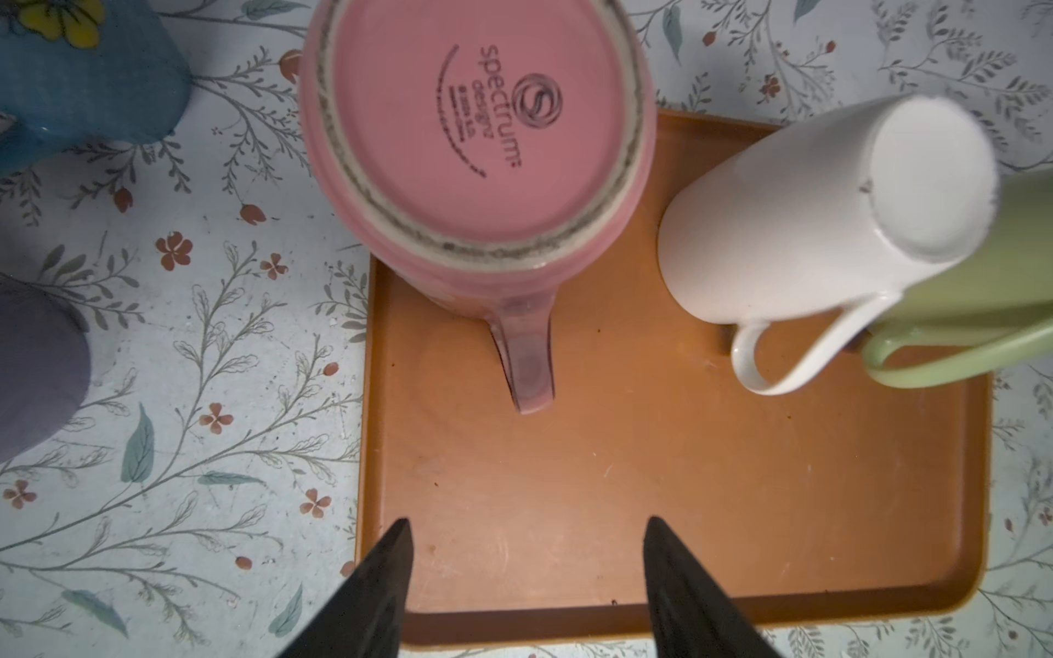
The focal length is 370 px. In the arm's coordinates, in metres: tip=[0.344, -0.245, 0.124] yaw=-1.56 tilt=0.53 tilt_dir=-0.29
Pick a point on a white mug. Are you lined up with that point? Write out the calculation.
White mug: at (857, 202)
Going straight down, the gripper lands at: (493, 436)
Offset right in the image: about 0.105 m
Offset up in the image: about 0.088 m
Image right, in the arm's axes = (cos(yaw), sin(yaw)) = (cos(-1.56), sin(-1.56)) = (0.011, -1.000)
Image up, in the arm's axes = (-sin(yaw), cos(yaw)) = (1.000, 0.011)
Move = offset right * image right + offset up * image up = 0.105 * (0.011, -1.000) + 0.088 * (1.000, 0.011) = (0.089, -0.104) m
Target = tip + move = (0.344, -0.245) + (0.089, -0.104) = (0.433, -0.349) m
Length of the move = sqrt(0.089^2 + (-0.104)^2) = 0.137 m
Lined up (within 0.02 m)? 0.137 >= 0.02, so no
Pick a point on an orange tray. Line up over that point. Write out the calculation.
Orange tray: at (820, 492)
Going straight down, the gripper lands at: (493, 436)
Offset right in the image: about 0.200 m
Offset up in the image: about -0.039 m
Image right, in the arm's axes = (cos(yaw), sin(yaw)) = (cos(-1.56), sin(-1.56)) = (0.011, -1.000)
Image up, in the arm's axes = (-sin(yaw), cos(yaw)) = (1.000, 0.011)
Move = offset right * image right + offset up * image up = 0.200 * (0.011, -1.000) + (-0.039) * (1.000, 0.011) = (-0.037, -0.200) m
Target = tip + move = (0.344, -0.245) + (-0.037, -0.200) = (0.307, -0.445) m
Length of the move = sqrt((-0.037)^2 + (-0.200)^2) = 0.203 m
Lined up before the move (within 0.02 m)? 0.203 >= 0.02, so no
